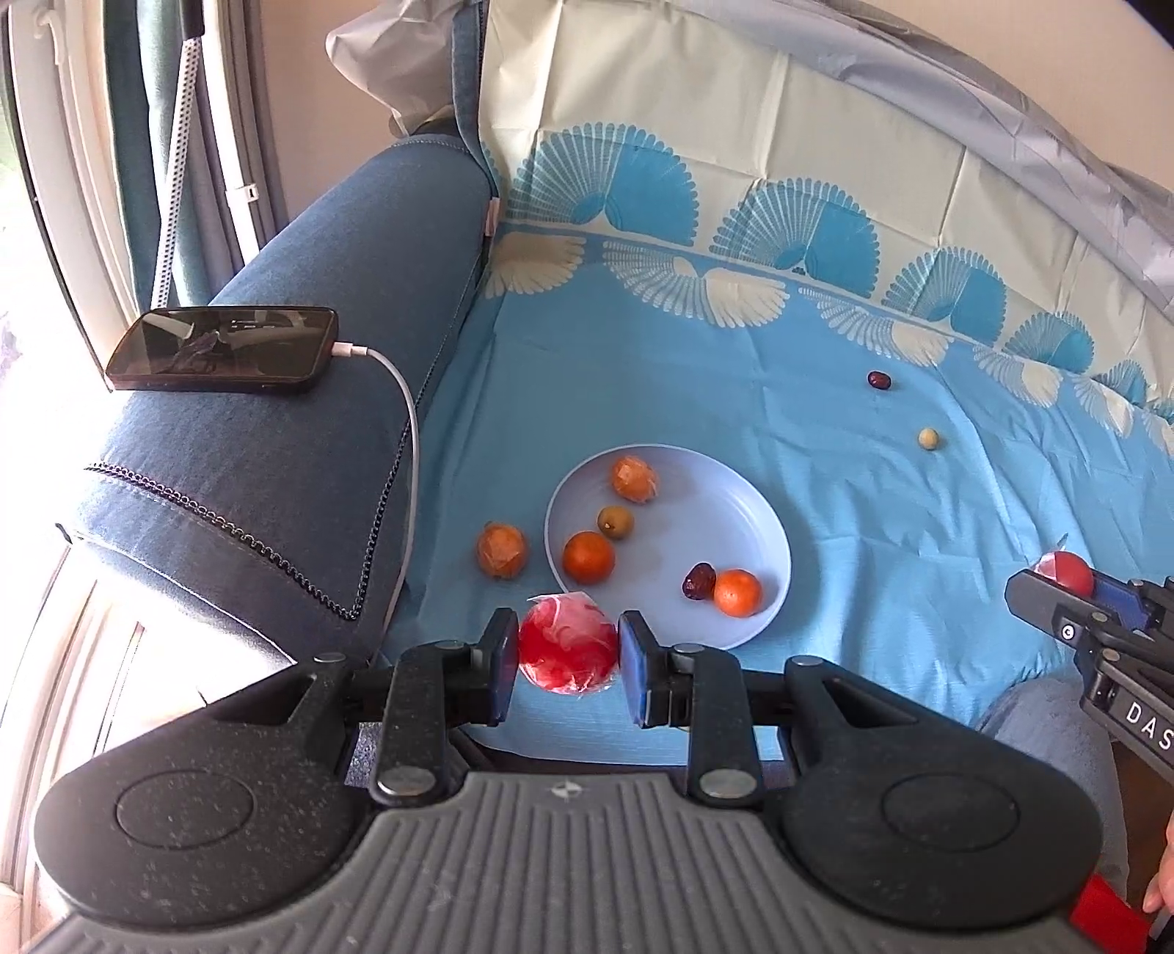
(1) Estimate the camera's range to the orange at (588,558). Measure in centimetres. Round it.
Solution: roughly 39 cm
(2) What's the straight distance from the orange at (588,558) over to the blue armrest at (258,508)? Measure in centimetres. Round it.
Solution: roughly 22 cm
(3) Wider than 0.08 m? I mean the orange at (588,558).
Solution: no
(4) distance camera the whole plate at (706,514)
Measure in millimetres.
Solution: roughly 455 mm
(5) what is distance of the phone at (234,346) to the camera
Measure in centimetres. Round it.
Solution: roughly 29 cm
